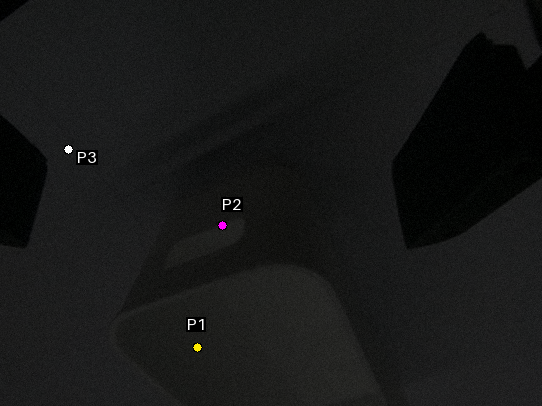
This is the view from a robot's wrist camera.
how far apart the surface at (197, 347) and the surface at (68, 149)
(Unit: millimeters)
Approximately 137 millimeters.

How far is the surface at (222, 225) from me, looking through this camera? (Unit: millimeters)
The depth is 171 millimeters.

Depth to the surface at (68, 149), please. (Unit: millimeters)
It's roughly 205 millimeters from the lens.

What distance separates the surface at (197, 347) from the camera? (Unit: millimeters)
Approximately 211 millimeters.

